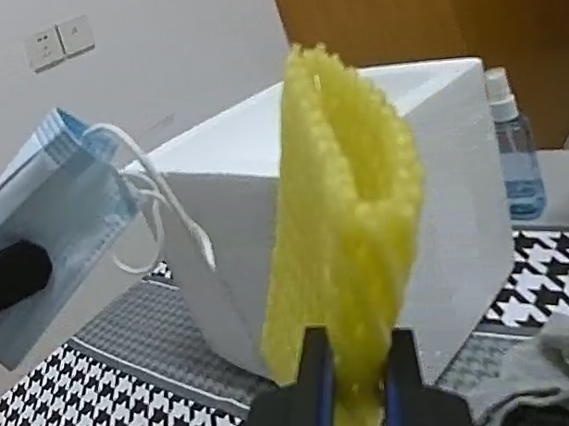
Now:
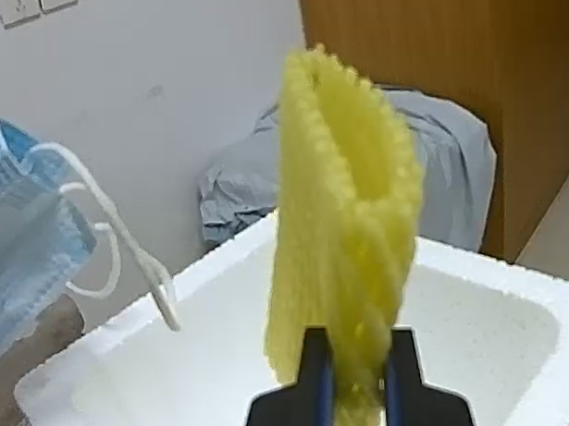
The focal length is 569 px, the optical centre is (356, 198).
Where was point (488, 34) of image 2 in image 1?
[452, 29]
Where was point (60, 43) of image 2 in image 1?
[83, 82]
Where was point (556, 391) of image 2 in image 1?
[430, 82]
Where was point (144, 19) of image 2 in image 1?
[152, 57]
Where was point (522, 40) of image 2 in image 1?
[485, 32]
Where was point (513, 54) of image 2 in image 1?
[478, 45]
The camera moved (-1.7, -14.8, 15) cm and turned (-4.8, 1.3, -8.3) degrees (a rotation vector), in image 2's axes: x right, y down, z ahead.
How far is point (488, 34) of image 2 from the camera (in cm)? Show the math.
Match in image 1: (452, 29)
Lens distortion: too large to triangulate
Depth by eye: about 128.2 cm
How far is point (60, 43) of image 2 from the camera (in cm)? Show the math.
Match in image 1: (83, 82)
Lens distortion: too large to triangulate
Depth by eye: about 99.2 cm
